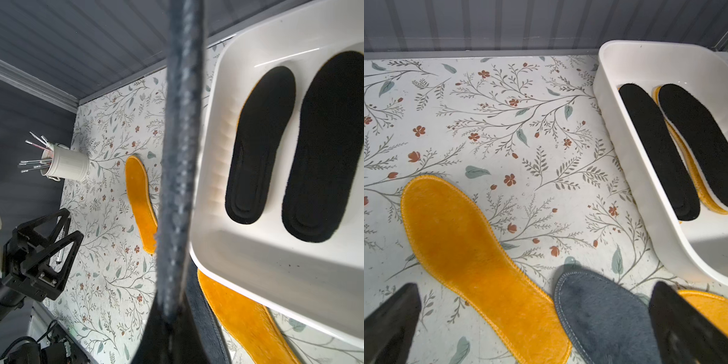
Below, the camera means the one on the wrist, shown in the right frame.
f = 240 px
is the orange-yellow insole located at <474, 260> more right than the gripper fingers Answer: No.
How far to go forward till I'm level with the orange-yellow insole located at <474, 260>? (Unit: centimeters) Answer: 11.6
